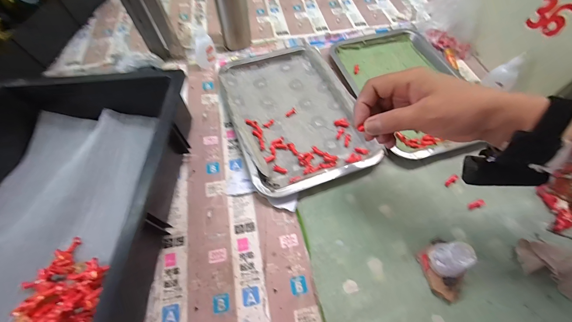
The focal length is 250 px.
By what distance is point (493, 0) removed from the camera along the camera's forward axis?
443 millimetres

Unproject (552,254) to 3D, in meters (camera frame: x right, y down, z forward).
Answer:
(0.330, 0.116, 0.306)

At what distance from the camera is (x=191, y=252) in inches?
12.91

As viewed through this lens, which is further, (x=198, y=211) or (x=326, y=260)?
(x=198, y=211)

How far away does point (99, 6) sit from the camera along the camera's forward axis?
667 mm

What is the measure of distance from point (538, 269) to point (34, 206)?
670mm

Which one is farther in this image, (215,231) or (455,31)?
(455,31)

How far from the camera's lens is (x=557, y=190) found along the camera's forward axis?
0.240 metres

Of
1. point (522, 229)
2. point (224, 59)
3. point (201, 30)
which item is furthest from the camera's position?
point (224, 59)

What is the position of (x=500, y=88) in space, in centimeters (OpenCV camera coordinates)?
(37.2, -12.6, 42.7)

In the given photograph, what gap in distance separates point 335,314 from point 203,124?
351 mm

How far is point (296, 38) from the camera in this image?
56.5cm

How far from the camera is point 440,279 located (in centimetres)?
29.6

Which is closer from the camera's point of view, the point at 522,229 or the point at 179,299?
the point at 179,299

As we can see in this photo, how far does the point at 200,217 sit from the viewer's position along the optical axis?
1.151 feet

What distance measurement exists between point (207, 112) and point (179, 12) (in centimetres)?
34.4

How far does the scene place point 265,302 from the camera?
0.296m

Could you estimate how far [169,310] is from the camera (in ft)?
0.962

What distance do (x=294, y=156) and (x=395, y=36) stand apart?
37.9cm

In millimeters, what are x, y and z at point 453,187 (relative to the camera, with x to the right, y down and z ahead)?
(251, 40, 368)

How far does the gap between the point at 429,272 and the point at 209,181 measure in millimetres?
321

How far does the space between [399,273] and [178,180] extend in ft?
1.099

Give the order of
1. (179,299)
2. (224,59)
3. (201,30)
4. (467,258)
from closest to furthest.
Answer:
(467,258), (179,299), (201,30), (224,59)
